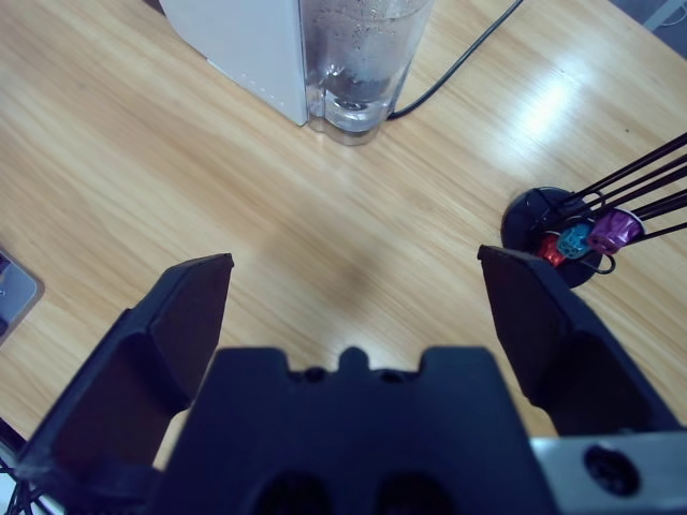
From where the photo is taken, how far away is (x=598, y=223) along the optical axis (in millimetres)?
245

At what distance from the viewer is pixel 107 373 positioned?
63 millimetres

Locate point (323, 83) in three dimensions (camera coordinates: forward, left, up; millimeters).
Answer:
(266, 24, 158)

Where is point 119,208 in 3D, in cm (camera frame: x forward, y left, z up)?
(30.2, 22.1, 6.1)

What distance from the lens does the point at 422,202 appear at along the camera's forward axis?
0.335 meters

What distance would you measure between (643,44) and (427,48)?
30.7cm

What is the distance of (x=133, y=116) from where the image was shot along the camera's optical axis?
0.319 meters

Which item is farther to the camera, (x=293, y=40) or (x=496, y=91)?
(x=496, y=91)

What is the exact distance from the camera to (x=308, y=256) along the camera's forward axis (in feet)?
1.025

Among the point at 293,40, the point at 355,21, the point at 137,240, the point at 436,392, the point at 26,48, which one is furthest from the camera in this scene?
the point at 26,48

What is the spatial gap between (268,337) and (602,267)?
1.161 ft

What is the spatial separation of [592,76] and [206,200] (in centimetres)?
47.6

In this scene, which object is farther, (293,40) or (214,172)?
(214,172)

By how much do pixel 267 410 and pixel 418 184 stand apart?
323 millimetres

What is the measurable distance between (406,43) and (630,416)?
25.6 centimetres

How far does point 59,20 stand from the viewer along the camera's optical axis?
1.080 ft

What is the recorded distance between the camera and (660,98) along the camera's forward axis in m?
0.390

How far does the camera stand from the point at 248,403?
4.8 cm

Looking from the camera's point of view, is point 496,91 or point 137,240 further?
point 496,91

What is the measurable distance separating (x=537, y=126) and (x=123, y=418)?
443 millimetres

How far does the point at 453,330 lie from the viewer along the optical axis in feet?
1.031

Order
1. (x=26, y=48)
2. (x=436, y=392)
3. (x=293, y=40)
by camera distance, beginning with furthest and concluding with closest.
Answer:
(x=26, y=48) → (x=293, y=40) → (x=436, y=392)

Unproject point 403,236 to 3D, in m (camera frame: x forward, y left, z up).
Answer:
(0.326, -0.052, 0.037)
